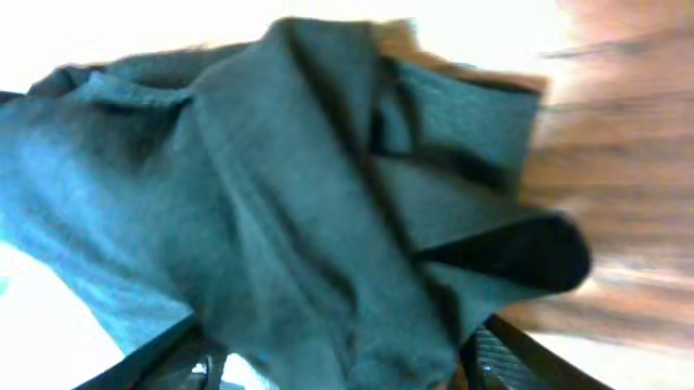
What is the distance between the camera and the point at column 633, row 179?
Around 6.6cm.
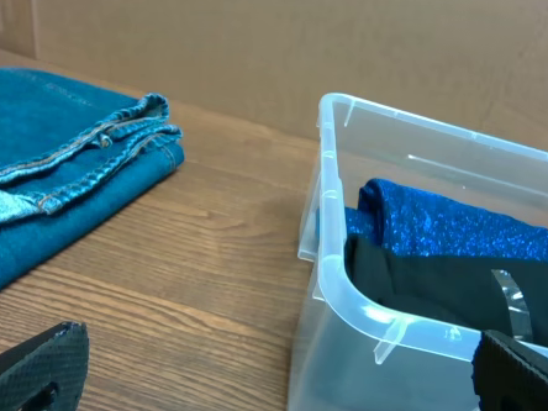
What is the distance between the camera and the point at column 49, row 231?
Around 29.6cm.
